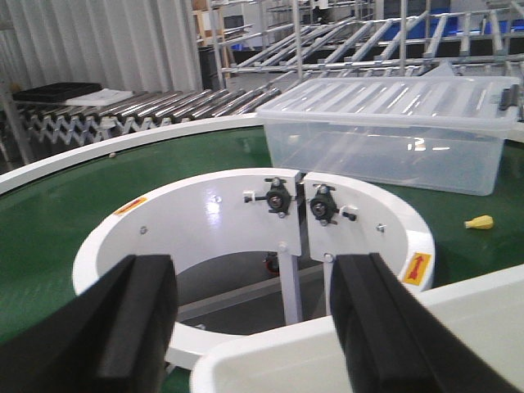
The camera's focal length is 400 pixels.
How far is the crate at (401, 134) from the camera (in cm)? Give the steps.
Physical size ≈ 55.0 cm
Edges: (266, 133), (506, 136)
Size in pixels = √((506 - 266)² + (136 - 133)²) = 240 px
Distance = focal length × physical size / size in pixels = 400 × 55.0 / 240 = 91.7 cm
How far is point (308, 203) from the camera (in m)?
0.981
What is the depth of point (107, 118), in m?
2.194
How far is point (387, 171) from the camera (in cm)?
96.2
